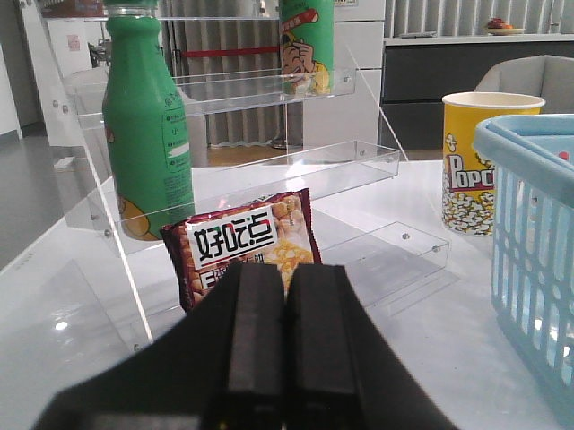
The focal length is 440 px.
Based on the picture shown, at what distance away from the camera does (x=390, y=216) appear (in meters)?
0.674

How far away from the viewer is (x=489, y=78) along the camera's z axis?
1.632m

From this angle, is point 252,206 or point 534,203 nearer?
point 534,203

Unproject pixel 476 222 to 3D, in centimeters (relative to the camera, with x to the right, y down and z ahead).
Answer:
(25.2, 3.7, 58.9)

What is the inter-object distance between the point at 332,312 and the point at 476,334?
373mm

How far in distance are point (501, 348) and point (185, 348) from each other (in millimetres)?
392

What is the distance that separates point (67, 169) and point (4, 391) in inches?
8.79

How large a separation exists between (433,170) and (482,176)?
0.315m

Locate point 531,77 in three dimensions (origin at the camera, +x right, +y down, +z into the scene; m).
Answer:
(0.879, -0.424, 1.599)

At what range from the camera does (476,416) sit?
32.3 cm

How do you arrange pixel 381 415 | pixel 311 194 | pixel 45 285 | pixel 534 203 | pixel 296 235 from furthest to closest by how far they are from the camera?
1. pixel 45 285
2. pixel 311 194
3. pixel 296 235
4. pixel 534 203
5. pixel 381 415

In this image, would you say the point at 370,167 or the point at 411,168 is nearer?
the point at 370,167

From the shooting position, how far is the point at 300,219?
407mm

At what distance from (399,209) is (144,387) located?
66.6 centimetres

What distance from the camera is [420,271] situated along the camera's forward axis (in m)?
0.515

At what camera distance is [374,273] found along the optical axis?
20.23 inches

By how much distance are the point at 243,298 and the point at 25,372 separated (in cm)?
37.3

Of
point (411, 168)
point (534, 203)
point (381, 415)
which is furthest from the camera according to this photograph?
point (411, 168)

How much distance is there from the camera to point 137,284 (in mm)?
507

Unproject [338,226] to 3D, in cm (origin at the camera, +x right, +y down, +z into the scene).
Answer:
(7.5, 4.6, 64.4)

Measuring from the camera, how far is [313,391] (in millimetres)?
68

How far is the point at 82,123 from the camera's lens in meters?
0.409
